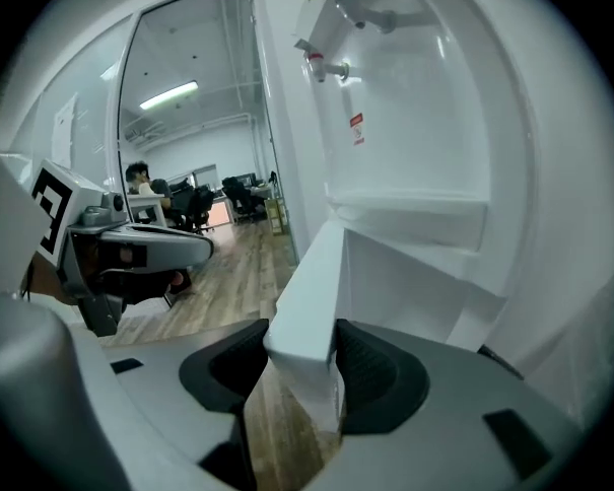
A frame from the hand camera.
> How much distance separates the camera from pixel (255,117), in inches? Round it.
approximately 131 in
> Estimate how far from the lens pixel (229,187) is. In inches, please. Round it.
approximately 115 in
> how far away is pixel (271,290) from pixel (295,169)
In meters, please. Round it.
approximately 0.65 m
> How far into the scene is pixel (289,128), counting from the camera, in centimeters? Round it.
approximately 64 cm
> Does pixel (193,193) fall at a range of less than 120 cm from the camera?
no
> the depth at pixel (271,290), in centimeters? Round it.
approximately 83 cm
